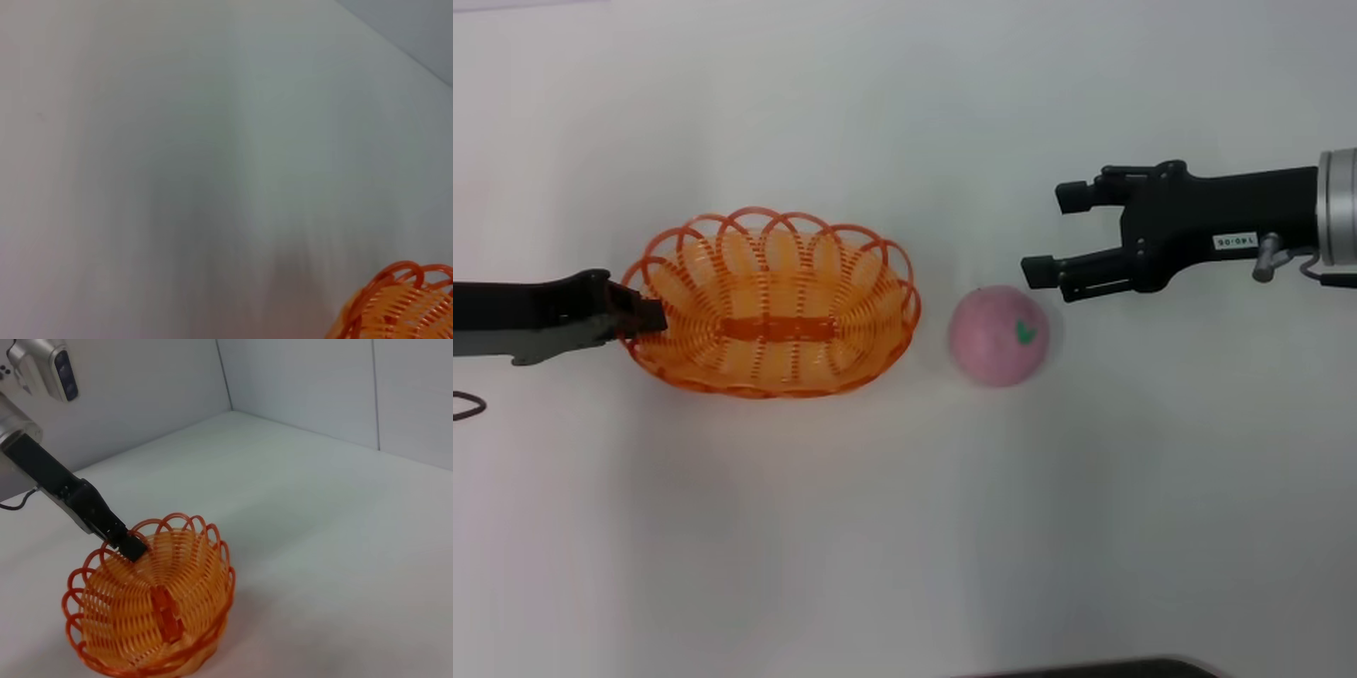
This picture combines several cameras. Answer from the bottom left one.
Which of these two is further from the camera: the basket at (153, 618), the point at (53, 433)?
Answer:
point at (53, 433)
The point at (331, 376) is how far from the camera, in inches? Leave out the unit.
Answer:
22.8
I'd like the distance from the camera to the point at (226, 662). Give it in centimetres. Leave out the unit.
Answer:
32.7
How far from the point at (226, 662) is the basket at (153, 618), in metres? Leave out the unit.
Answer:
0.071
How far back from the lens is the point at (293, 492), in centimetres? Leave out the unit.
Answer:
52.8
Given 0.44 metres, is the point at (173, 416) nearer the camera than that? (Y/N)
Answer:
N
